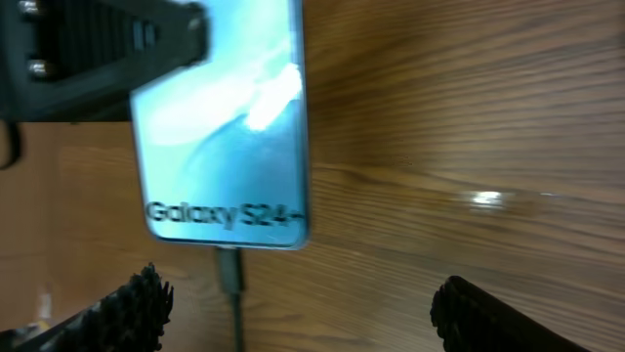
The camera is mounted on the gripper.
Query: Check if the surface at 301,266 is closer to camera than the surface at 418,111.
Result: nope
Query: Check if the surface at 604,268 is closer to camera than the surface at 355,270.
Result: yep
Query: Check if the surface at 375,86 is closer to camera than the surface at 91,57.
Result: nope
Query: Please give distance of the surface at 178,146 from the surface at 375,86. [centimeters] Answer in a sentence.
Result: That's roughly 22.0 centimeters.
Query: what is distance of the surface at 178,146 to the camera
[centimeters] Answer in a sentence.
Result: It's about 12.6 centimeters away.
